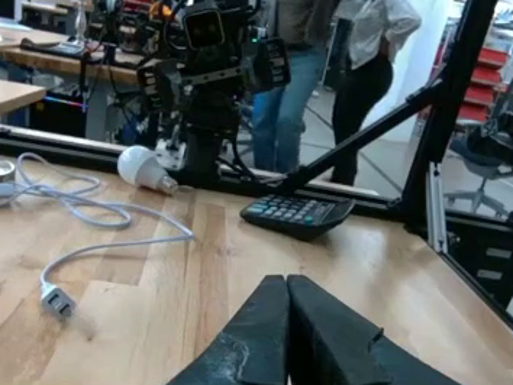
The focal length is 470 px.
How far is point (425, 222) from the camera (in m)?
0.79
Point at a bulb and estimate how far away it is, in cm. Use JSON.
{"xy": [139, 168], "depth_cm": 69.6}
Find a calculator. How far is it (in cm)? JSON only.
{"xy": [297, 217], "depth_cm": 65.4}
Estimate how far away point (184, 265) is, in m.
0.51
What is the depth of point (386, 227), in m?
0.77
